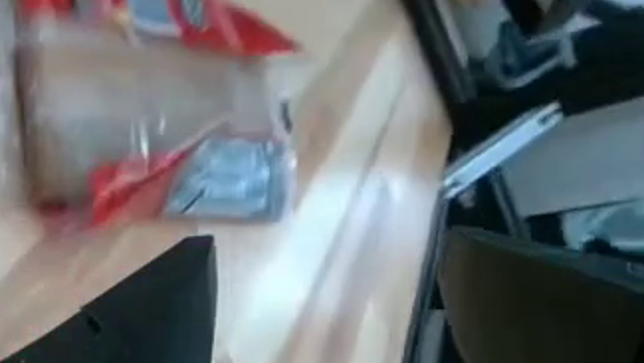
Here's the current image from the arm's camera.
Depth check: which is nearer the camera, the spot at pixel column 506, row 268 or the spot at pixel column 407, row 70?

the spot at pixel column 506, row 268

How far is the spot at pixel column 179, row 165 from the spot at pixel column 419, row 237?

312 mm

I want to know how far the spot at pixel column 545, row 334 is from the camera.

74 mm

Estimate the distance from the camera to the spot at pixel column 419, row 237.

524 mm

